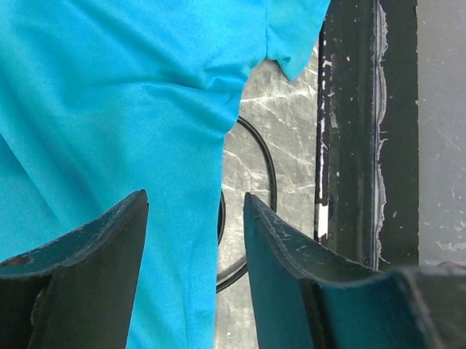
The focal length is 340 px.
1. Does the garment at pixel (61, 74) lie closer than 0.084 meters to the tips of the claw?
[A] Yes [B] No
B
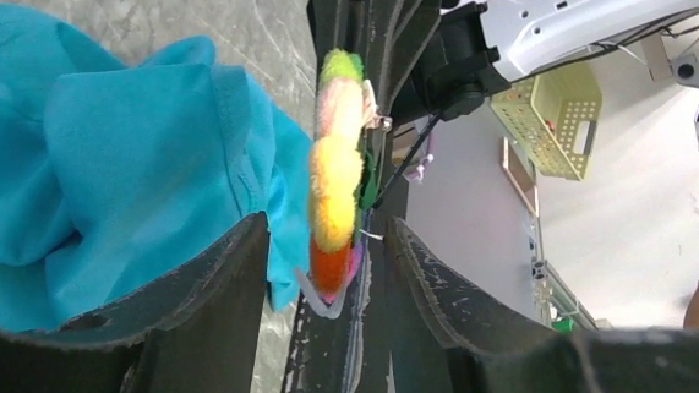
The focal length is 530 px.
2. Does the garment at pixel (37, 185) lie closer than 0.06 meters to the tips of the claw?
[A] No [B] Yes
A
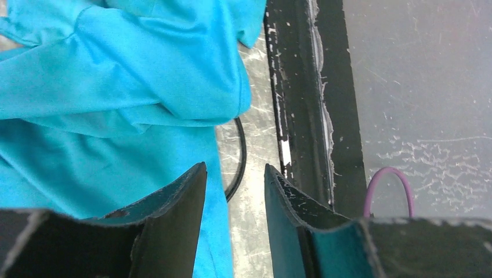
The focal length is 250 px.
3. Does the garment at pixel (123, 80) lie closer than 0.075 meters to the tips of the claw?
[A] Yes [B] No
B
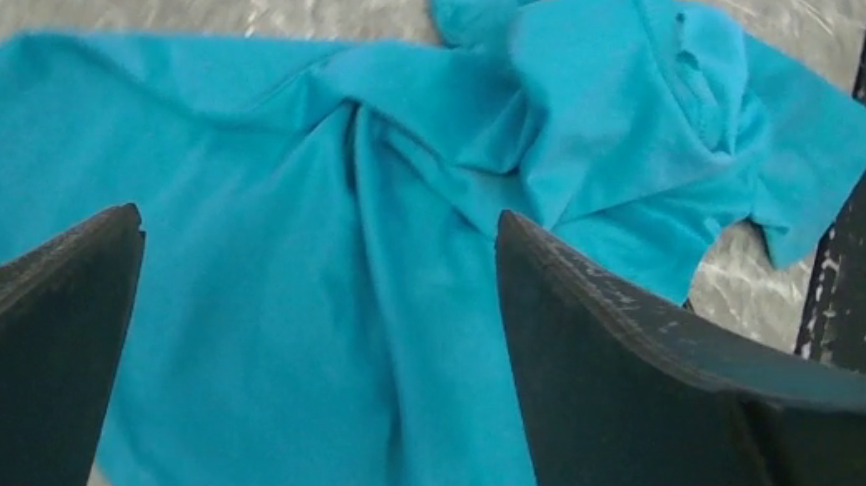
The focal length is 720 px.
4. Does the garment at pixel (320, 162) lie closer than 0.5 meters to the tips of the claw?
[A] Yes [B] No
A
